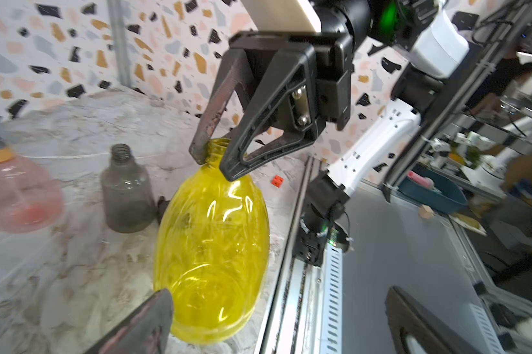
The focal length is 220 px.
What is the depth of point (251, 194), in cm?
16.0
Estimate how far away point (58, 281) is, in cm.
32.4
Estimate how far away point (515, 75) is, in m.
0.500
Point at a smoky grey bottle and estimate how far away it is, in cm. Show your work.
Pixel: (126, 183)
Edge pixels: (120, 144), (133, 232)
Size in pixels = sqrt((133 - 120)^2 + (232 - 144)^2) = 89 px
Actual size ≈ 15.6 cm
Distance = focal length * actual size / size in pixels = 220 * 15.6 / 89 = 38.6 cm
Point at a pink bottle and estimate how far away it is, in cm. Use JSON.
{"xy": [31, 204], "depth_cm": 39.0}
